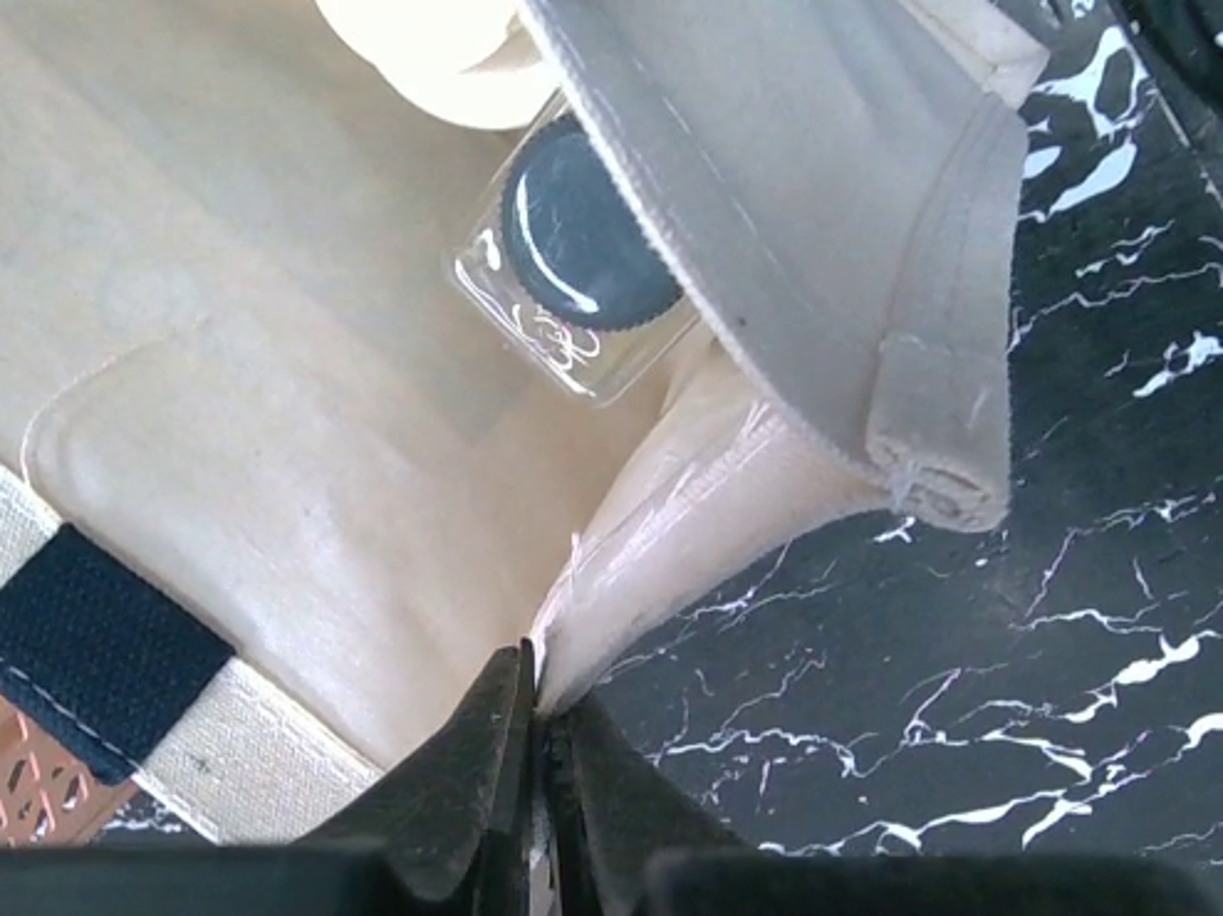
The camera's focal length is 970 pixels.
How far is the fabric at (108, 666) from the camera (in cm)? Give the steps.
Actual size ≈ 3.7 cm
Edges: (8, 581), (175, 722)
Size in pixels = √((175 - 8)² + (722 - 581)²) = 219 px
Depth = focal length × actual size / size in pixels = 970 × 3.7 / 219 = 16.4 cm
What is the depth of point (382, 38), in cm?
17.8
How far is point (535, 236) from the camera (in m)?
0.16
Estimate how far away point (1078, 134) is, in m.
0.28
